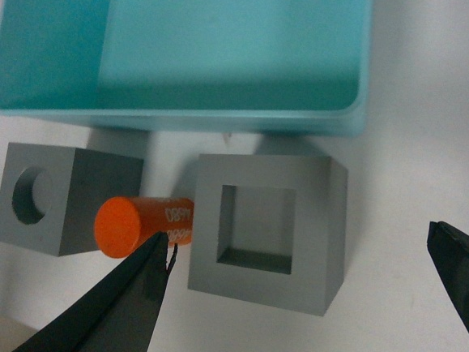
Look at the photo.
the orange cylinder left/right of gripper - Left
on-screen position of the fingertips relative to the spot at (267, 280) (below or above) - Above
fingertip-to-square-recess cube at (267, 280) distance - 3.9 inches
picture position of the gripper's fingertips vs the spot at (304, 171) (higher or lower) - Lower
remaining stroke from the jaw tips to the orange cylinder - 4.1 inches
